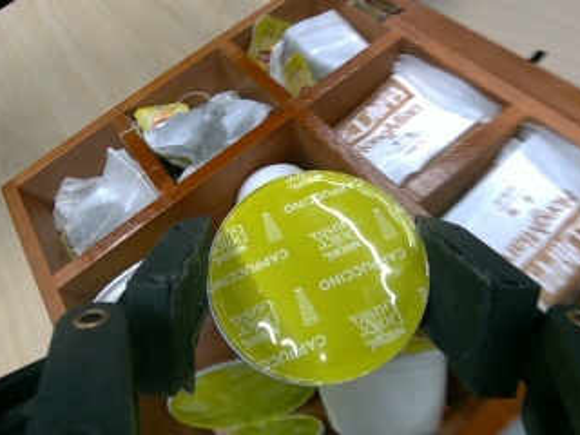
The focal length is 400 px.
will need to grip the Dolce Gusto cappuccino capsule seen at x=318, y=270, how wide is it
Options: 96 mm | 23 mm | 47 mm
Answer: 47 mm
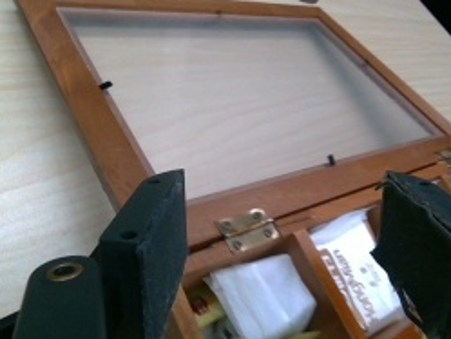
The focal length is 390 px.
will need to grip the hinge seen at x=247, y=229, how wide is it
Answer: 15 mm
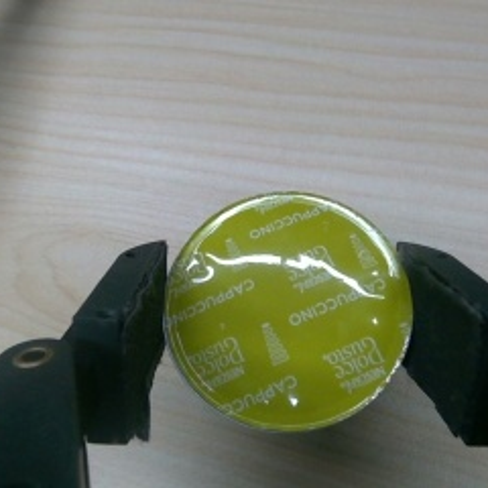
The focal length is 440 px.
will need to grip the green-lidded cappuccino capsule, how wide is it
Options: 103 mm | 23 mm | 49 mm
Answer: 49 mm
